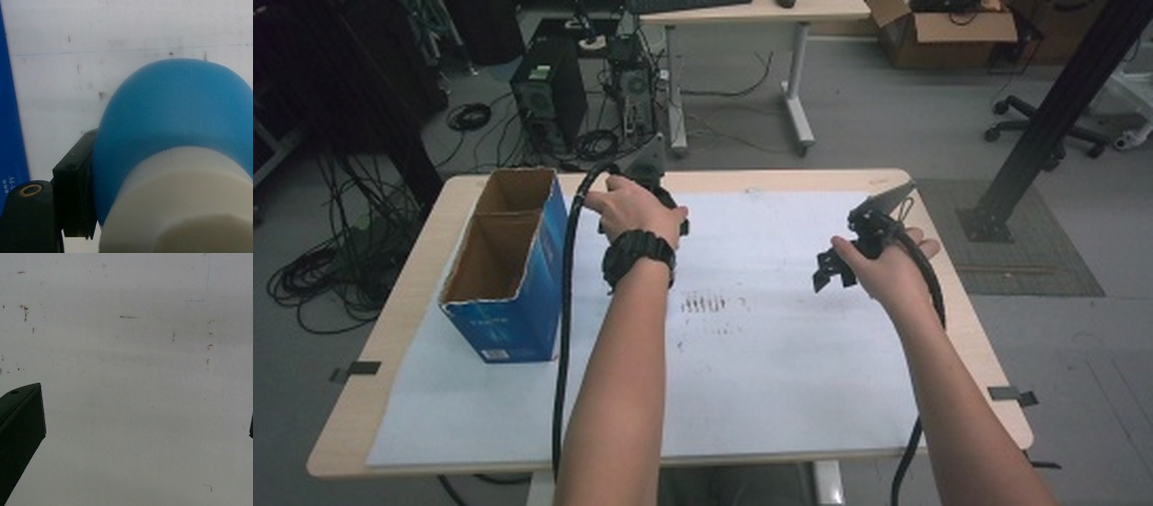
Distance (the blue bottle at (x=184, y=117), the spot at pixel (x=96, y=25)) (centimeters) ... 17.3
viewer distance to the blue bottle at (x=184, y=117) (centimeters) ... 7.0
the spot at pixel (x=96, y=25) observed depth (centimeters) ... 21.1
depth to the spot at pixel (x=155, y=49) (centimeters) ... 20.7
